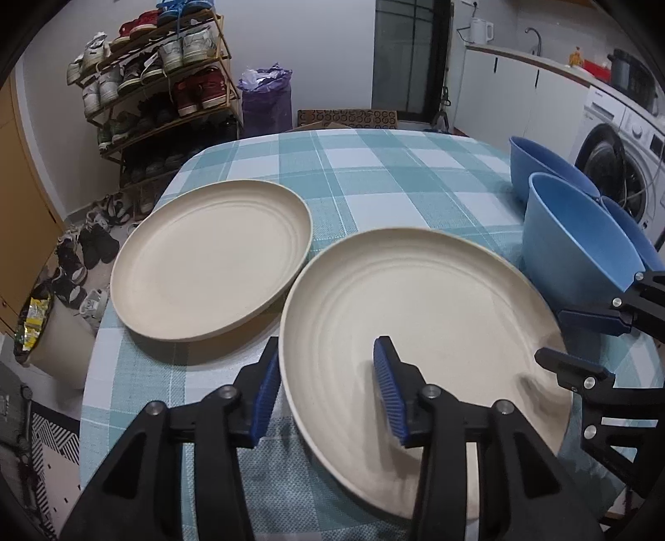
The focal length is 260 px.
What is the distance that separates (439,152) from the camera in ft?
1.29

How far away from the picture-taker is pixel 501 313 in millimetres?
157

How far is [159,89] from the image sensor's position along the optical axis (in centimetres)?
67.3

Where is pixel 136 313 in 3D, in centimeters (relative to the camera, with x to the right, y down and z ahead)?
(-15.7, 3.1, 16.1)

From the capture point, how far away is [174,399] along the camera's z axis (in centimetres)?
13.4

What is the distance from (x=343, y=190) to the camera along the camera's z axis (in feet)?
0.96

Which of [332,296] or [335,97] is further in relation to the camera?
[335,97]

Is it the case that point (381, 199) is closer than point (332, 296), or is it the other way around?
point (332, 296)

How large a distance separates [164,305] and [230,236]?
0.09m

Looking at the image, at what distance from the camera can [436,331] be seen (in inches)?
5.97

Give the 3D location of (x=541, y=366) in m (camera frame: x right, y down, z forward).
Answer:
(0.139, 0.059, 0.117)

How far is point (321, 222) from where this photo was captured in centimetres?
25.0

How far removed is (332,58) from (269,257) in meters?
1.15

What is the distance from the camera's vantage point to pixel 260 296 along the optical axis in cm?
18.3

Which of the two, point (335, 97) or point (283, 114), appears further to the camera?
point (335, 97)

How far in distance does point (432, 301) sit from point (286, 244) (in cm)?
12.9

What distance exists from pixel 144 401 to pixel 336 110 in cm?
125.2
